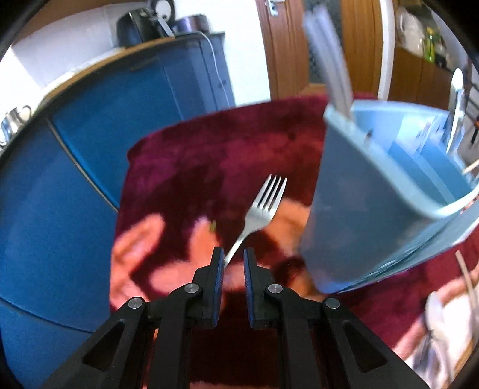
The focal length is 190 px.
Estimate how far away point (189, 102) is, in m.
0.736
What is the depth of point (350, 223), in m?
0.066
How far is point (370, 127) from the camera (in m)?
0.071
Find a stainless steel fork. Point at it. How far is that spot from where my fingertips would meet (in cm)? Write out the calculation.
Where the fingertips would meet: pixel (235, 253), depth ≈ 13.1 cm
Stainless steel fork: pixel (265, 206), depth ≈ 17.1 cm
Forward = object depth - fingertip depth = 17.1 - 13.1 = 4.0 cm
Right of the fingertips ≈ 2.8 cm
Down from the fingertips ≈ -3.4 cm
Total distance = √(forward² + right² + down²) = √(4.0² + 2.8² + (-3.4)²) = 5.9 cm
